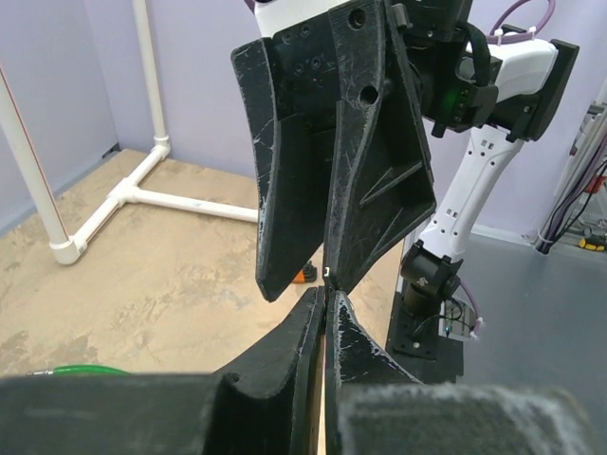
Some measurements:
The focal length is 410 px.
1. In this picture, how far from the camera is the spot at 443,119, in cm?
29.3 cm
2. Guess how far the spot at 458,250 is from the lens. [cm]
57.4 cm
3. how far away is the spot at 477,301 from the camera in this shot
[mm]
711 mm
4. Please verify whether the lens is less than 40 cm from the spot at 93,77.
no
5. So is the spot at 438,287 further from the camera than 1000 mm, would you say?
no
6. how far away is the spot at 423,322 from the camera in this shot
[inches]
25.8 in
